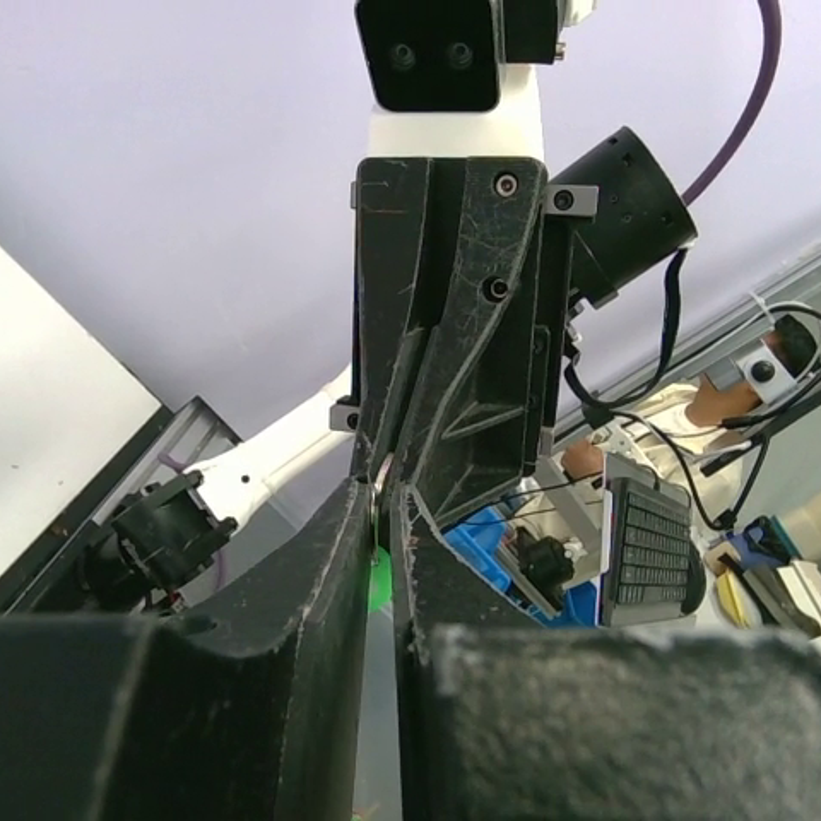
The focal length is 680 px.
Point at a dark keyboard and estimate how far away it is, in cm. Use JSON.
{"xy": [650, 529], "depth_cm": 71.3}
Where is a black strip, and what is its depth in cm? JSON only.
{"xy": [76, 513], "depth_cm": 61.6}
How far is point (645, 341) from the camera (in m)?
0.732
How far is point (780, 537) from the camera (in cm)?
267.8
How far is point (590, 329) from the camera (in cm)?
72.7
